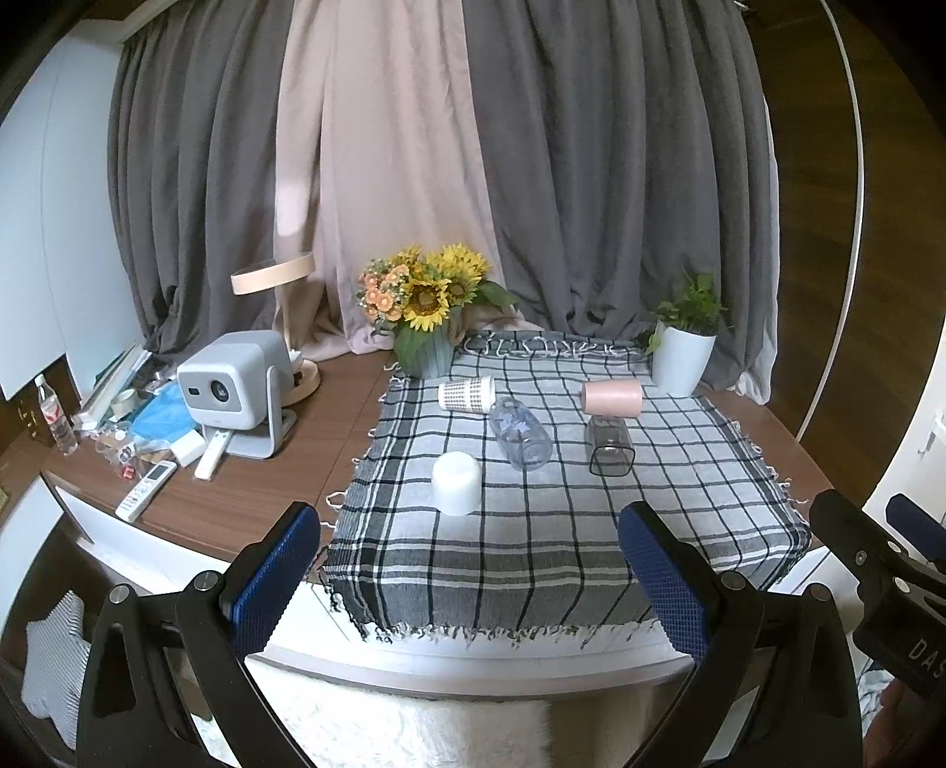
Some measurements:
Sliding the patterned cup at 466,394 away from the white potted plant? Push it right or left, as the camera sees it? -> left
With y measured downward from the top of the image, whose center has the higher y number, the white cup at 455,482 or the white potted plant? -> the white cup
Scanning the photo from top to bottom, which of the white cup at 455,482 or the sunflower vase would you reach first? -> the sunflower vase
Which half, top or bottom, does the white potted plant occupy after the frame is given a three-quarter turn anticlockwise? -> bottom
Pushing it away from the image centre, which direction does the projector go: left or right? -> left
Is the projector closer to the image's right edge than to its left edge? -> no
